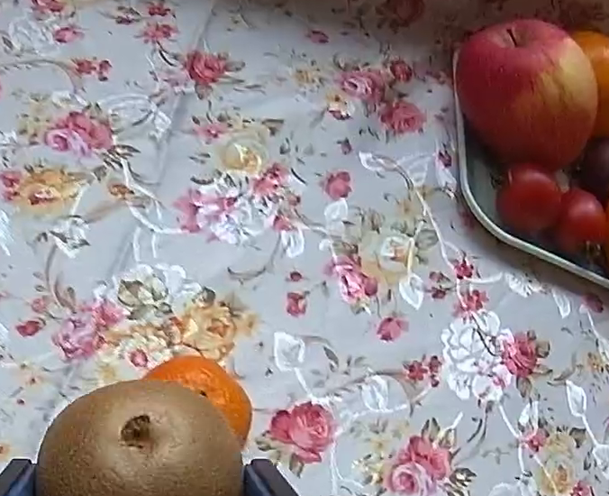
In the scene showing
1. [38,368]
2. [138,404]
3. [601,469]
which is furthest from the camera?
[601,469]

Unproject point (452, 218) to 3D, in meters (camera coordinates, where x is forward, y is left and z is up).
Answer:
(0.331, -0.074, 0.015)

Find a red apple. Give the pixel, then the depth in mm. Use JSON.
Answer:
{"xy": [530, 92], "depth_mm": 309}

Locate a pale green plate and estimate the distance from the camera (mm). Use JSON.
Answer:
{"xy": [501, 223], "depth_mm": 339}

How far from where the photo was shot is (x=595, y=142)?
0.374 meters

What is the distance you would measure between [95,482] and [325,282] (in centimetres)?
17.4

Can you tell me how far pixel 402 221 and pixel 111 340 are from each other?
149 mm

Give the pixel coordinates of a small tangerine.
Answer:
[212, 388]

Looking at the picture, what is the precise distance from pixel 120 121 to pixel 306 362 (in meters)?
0.132

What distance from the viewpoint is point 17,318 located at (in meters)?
0.226

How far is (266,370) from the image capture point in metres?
0.252

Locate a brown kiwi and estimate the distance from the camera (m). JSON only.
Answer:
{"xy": [140, 493], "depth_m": 0.117}

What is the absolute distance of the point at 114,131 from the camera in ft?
0.929

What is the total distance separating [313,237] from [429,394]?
3.25 inches

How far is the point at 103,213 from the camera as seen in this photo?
0.260m

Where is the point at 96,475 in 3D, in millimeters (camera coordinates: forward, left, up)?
(117, 38, -43)

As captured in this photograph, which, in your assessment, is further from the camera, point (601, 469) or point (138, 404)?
point (601, 469)

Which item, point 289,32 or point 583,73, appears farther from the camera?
point 289,32

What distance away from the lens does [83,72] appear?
29.5 cm

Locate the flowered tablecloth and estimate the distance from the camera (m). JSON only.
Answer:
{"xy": [50, 137], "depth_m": 0.270}

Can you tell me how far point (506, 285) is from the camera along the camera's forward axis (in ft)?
1.057

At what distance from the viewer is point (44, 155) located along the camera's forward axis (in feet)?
0.869
